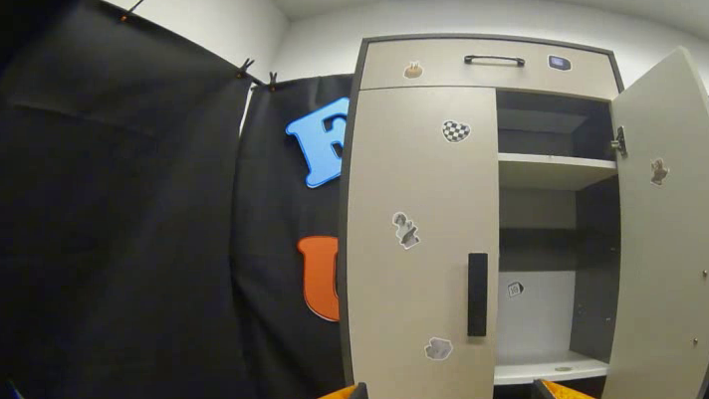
Question: Check which of the spot at pixel (290, 235) and the spot at pixel (344, 344) is farther from the camera. Answer in a sentence.
Answer: Of the two, the spot at pixel (290, 235) and the spot at pixel (344, 344), the farther is the spot at pixel (290, 235).

Question: How far is the spot at pixel (616, 85) from me, looking through this camera? A rough figure will do. Answer in a sentence.
Answer: The spot at pixel (616, 85) is at a depth of 431 mm.

Question: Is it the spot at pixel (681, 67) or the spot at pixel (654, 148) that's farther from the camera? Answer in a sentence.
Answer: Between the spot at pixel (681, 67) and the spot at pixel (654, 148), the greater distance from the camera belongs to the spot at pixel (654, 148).

Question: Is it the spot at pixel (432, 14) or the spot at pixel (263, 145) that's closer to the camera? Answer in a sentence.
Answer: Of the spot at pixel (432, 14) and the spot at pixel (263, 145), the lower depth value goes to the spot at pixel (263, 145).

Question: Estimate how far the spot at pixel (344, 344) lies from the spot at pixel (263, 145) in the physical scene. A rough figure will do. Answer in a sentence.
Answer: The straight-line distance between the spot at pixel (263, 145) and the spot at pixel (344, 344) is 824 mm.

Question: Please estimate how far the spot at pixel (654, 148) lies from the spot at pixel (290, 235). A rough figure will do. Answer in a sentence.
Answer: The distance of the spot at pixel (654, 148) from the spot at pixel (290, 235) is about 952 mm.

Question: What is the true 3D distance from the spot at pixel (681, 67) to the spot at pixel (616, 85)? A rough figure will do. Answer in a sentence.
Answer: A straight line from the spot at pixel (681, 67) to the spot at pixel (616, 85) would be 258 mm long.

